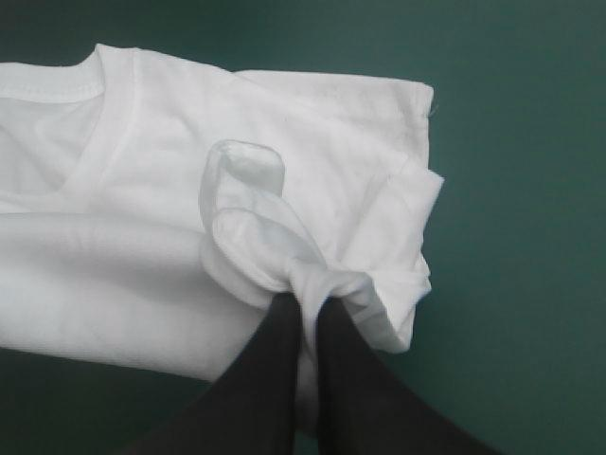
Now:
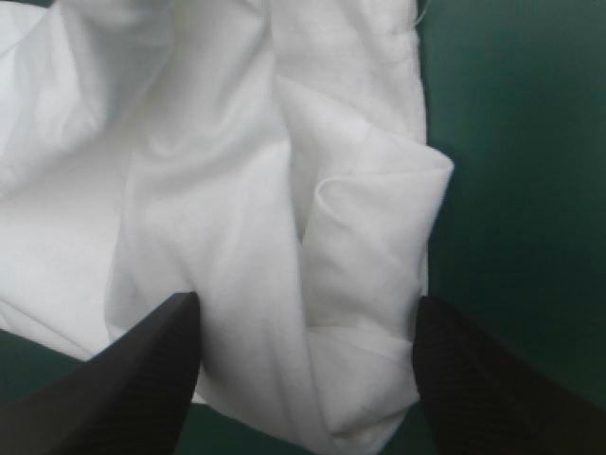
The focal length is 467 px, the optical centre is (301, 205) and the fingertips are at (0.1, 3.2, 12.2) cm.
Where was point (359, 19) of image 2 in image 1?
[406, 107]
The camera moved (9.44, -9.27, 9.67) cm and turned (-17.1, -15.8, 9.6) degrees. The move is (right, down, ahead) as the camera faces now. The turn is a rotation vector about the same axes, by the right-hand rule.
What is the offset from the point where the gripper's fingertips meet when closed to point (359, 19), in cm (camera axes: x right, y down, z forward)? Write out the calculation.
Same point in image 1: (406, 107)
Lens distortion: small
With the camera's turn undone = (406, 107) rotated by (17.1, 15.8, -9.6) degrees = (543, -109)
Parallax in x = 543 - 359 = 184 px
Pixels from centre = 543 - 301 = 242 px
Depth = (focal length * move right - pixels from centre * move ahead) / parallax = (467 * 9.44 - 242 * 9.67) / 184 = (4408.48 - 2340.14) / 184 = 2068.34 / 184 = 11.2 cm
Right of the camera = (x - centre x) * depth / focal length = (359 - 301) * 11.2 / 467 = 1.4 cm
Down from the camera = (y - centre y) * depth / focal length = (19 - 205) * 11.2 / 467 = -4.5 cm
Offset = (right, down, depth) - fingertips = (1.4, -4.5, 11.2) - (0.1, 3.2, 12.2) = (1.3, -7.7, -1.0) cm
Between the fingers? no
